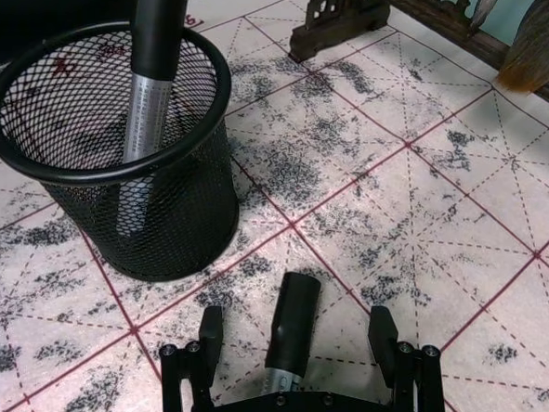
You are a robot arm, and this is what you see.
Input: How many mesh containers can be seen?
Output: Just one.
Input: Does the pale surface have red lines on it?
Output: Yes, it does.
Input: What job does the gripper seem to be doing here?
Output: It seems to be picking up a pen-like object, perhaps to put it in the black mesh container.
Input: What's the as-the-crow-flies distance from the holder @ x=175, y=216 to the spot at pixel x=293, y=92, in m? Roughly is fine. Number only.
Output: 0.16
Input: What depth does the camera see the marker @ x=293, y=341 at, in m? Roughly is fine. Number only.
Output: 0.16
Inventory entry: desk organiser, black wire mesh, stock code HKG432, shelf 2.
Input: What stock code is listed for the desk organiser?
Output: The desk organiser's stock code is HKG432.
